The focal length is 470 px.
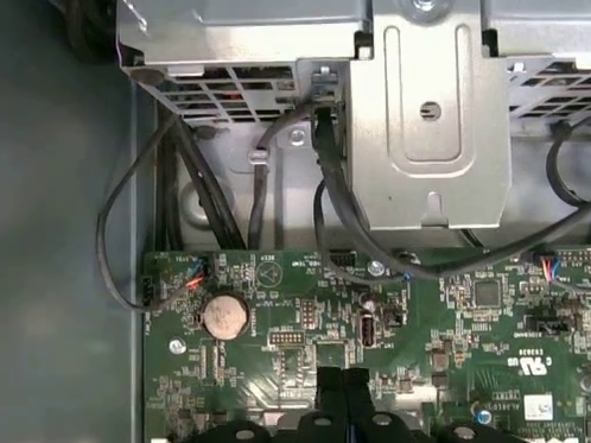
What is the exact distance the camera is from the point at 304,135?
0.774ft

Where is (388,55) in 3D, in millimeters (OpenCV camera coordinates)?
(29, -51, 141)

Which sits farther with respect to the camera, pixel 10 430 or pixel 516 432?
pixel 516 432

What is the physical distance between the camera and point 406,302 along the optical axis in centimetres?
22.1

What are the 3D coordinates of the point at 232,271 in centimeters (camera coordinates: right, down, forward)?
(-3.0, 2.3, 22.6)

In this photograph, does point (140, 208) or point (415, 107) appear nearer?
point (415, 107)

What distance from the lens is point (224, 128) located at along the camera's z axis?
24.1 centimetres

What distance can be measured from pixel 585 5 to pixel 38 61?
0.171 metres

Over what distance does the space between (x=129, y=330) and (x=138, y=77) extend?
0.117 m

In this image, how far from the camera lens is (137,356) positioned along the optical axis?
0.222m

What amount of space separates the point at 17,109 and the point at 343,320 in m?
0.156

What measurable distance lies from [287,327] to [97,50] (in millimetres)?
141

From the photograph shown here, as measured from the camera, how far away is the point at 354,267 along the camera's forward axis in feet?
0.732

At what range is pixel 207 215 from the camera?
235mm

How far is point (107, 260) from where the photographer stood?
0.636 feet

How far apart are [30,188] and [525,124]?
8.59 inches

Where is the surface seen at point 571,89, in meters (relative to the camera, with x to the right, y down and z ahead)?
(0.109, -0.052, 0.180)

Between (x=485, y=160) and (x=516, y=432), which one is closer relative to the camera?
(x=485, y=160)

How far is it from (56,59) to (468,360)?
20.9 cm

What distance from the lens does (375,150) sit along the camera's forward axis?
14.1 centimetres

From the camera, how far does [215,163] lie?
9.59 inches
